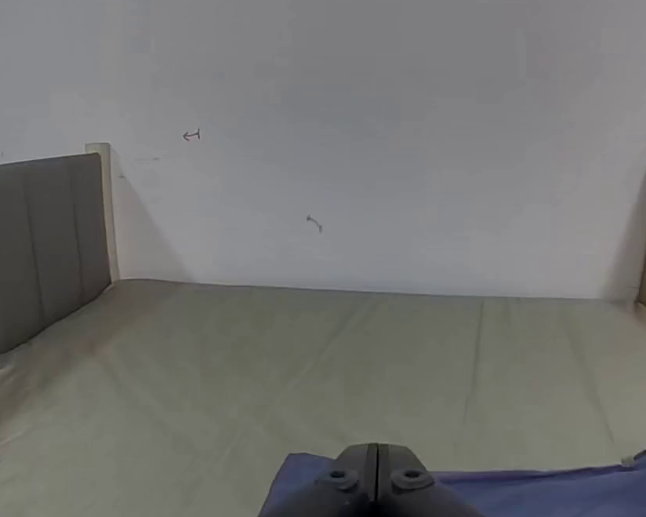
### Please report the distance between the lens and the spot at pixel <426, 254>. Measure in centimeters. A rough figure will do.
The depth is 112 centimeters.

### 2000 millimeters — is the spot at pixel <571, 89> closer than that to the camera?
yep

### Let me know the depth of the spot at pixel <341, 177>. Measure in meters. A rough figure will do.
The depth is 1.10 meters.

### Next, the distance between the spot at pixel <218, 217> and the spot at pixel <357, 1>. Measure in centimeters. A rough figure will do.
66 centimeters or so.

